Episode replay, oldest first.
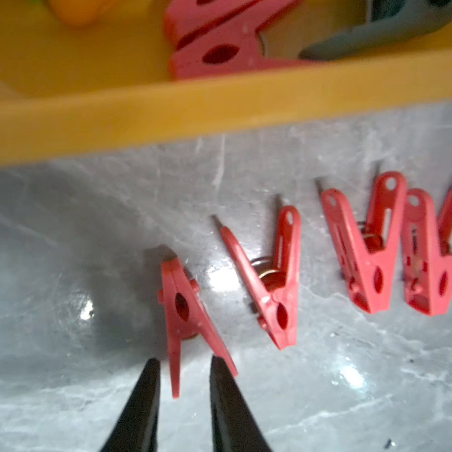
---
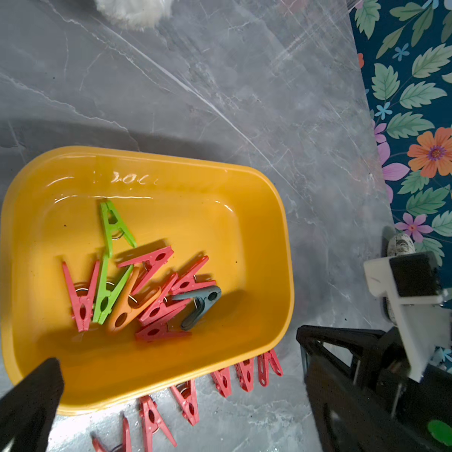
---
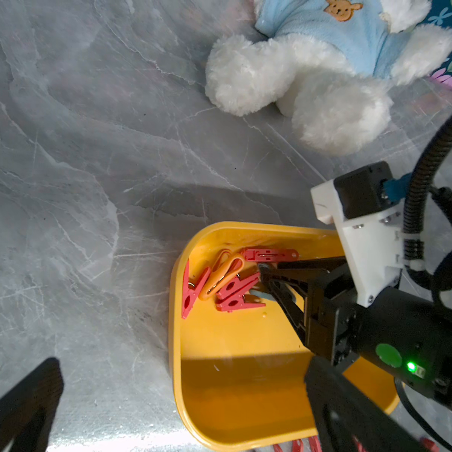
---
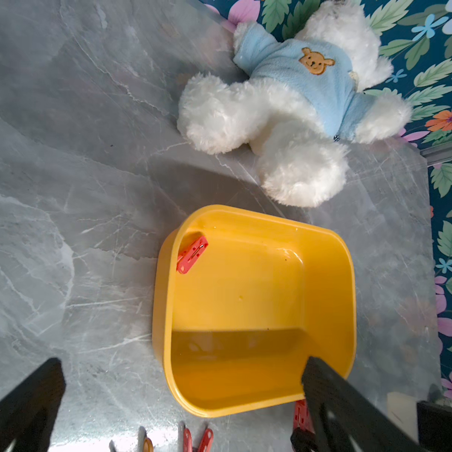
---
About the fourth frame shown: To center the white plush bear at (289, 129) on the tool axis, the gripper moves four inches to the right and two inches up.
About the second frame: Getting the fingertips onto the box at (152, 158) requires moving one inch to the left, two inches up and five inches forward.
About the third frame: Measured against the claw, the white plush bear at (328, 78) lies right.
